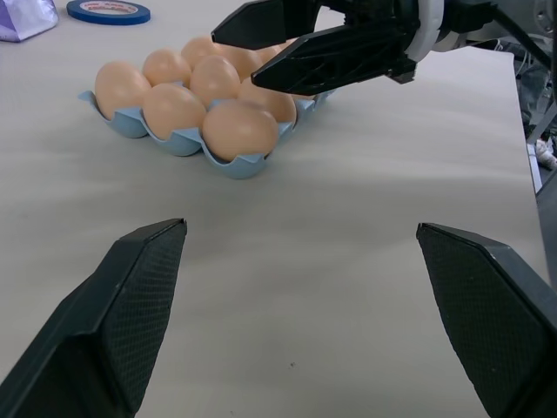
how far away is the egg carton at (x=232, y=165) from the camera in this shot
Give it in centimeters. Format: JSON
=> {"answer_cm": 17.7}
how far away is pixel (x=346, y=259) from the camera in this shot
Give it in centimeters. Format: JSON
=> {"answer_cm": 15.6}
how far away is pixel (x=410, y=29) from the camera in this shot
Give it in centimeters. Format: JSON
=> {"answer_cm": 15.5}
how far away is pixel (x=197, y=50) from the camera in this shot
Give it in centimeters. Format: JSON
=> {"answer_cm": 23.2}
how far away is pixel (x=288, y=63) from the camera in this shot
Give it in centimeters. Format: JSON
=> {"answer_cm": 14.8}
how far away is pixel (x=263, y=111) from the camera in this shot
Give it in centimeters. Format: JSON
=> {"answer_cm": 17.6}
